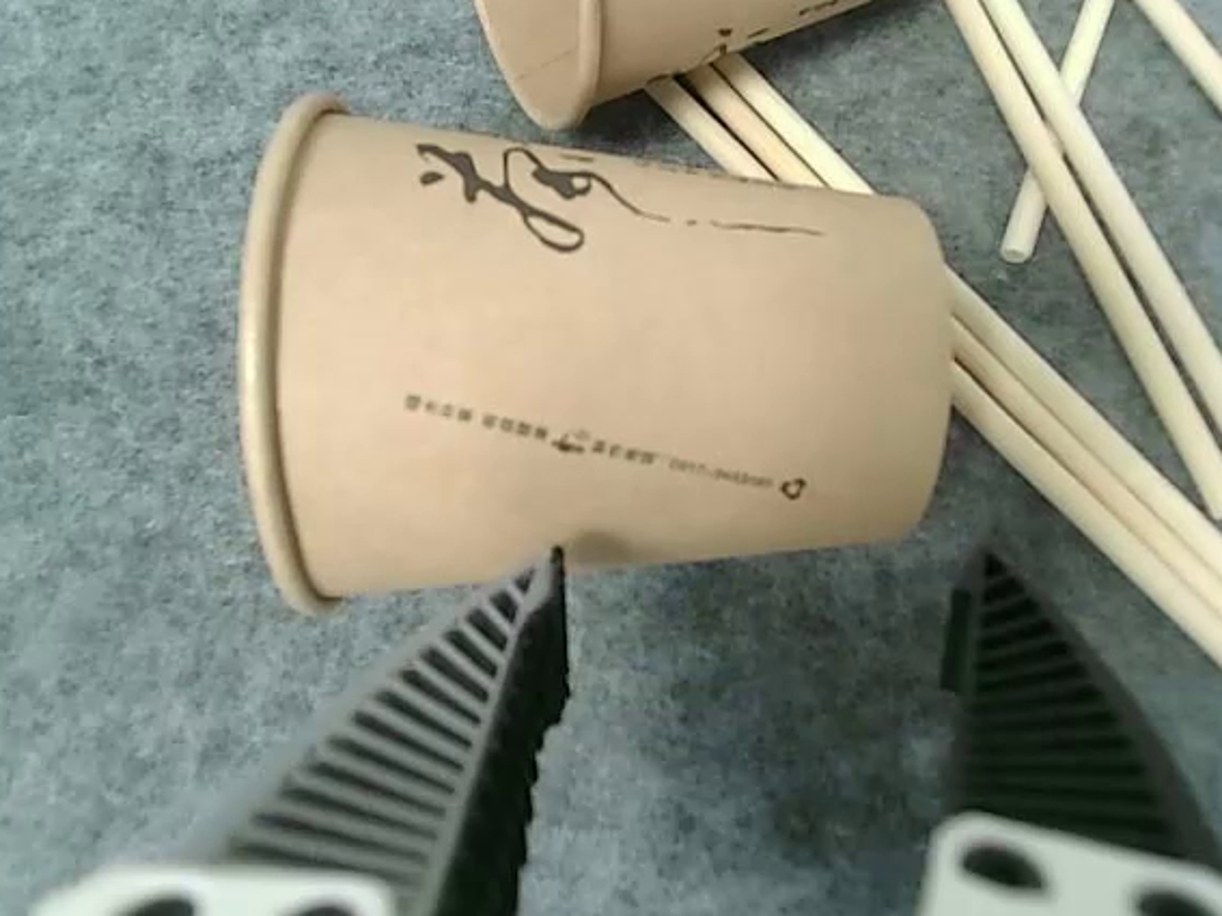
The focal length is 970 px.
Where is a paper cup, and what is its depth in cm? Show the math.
Location: (516, 350)
Edges: (242, 353), (949, 353)
Size in the image = 949 − 242 = 707 px
Real size ≈ 8.8 cm
Distance = focal length × real size ÷ size in the image = 970 × 8.8 ÷ 707 = 12.1 cm
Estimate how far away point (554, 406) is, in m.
0.12
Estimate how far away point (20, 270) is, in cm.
19.6
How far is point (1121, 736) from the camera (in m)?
0.09
